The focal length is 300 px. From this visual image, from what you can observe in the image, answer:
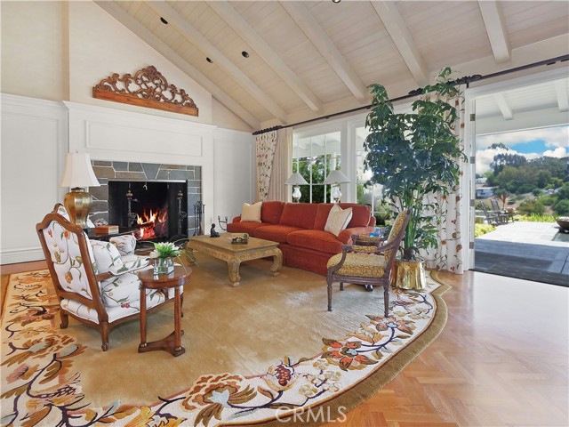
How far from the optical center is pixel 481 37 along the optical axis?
3672 millimetres

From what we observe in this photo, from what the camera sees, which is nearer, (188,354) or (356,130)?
(188,354)

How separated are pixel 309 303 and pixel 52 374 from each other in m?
2.07

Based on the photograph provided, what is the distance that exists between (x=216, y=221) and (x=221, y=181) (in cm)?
99

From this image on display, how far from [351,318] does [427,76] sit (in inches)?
147

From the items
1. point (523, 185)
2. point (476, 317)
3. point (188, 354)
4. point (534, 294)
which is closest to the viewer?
point (188, 354)

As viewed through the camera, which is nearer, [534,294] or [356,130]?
[534,294]

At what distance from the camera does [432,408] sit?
1569mm

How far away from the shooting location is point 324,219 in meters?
4.73

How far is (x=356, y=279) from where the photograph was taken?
2.86 meters

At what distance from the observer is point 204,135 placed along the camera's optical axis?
6523 millimetres

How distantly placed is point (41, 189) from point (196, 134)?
2902 millimetres

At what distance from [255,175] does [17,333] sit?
5785mm

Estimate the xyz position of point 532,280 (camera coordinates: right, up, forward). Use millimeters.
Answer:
(3210, -870, 3830)

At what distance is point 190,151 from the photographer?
634 cm

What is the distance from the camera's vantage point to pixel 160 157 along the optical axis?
591 centimetres

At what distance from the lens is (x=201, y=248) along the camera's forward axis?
4.14 m

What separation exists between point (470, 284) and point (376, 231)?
1.31m

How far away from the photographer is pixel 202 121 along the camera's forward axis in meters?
6.52

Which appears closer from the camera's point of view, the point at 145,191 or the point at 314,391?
the point at 314,391

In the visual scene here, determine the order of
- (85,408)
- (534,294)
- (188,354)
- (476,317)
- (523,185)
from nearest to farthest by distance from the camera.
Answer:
(85,408), (188,354), (476,317), (534,294), (523,185)

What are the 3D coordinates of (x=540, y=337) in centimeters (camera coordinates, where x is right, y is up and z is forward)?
(202, -98, 233)

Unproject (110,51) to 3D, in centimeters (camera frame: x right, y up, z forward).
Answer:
(-311, 291, 529)
